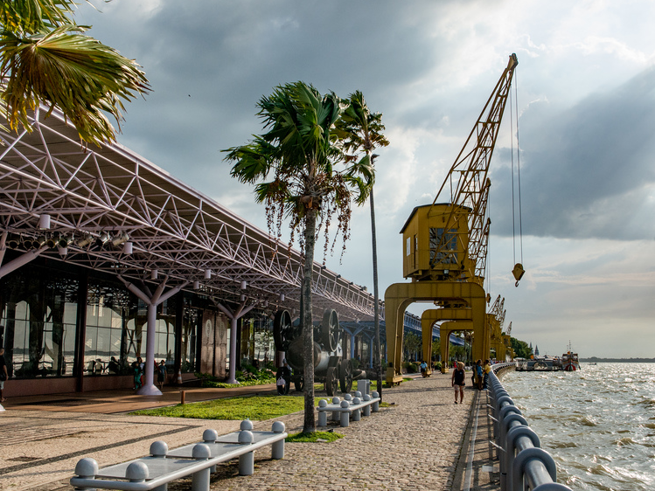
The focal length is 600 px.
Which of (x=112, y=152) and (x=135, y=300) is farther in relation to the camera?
(x=135, y=300)

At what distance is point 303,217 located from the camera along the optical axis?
15.2m

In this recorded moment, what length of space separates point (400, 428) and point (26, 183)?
11125 millimetres

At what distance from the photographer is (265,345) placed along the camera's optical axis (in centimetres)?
5123

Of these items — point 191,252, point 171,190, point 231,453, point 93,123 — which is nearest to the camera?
point 93,123

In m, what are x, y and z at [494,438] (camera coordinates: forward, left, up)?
(12.00, -3.37, -3.89)

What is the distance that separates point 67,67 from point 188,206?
15.9 metres

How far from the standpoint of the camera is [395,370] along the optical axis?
114 feet

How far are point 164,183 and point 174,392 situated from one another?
1327cm

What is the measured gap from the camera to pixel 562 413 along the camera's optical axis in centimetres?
2693

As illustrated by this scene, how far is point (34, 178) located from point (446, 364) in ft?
195

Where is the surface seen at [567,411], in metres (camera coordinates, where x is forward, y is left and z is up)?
(27.85, -11.33, -7.86)

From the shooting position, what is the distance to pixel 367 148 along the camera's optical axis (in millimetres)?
20252

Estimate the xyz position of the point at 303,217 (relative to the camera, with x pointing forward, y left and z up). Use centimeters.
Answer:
(1515, 58, 69)

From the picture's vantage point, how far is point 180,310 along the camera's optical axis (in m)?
37.3

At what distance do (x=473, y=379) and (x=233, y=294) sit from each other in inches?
644

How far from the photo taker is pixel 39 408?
65.5 feet

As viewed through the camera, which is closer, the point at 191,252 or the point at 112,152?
the point at 112,152

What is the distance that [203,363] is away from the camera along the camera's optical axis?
1600 inches

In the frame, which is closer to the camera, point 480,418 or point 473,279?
point 480,418

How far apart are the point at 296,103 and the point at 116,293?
831 inches

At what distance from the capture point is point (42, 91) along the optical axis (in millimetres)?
6461

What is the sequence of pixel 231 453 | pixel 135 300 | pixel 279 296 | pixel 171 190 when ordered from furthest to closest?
pixel 279 296 > pixel 135 300 > pixel 171 190 > pixel 231 453
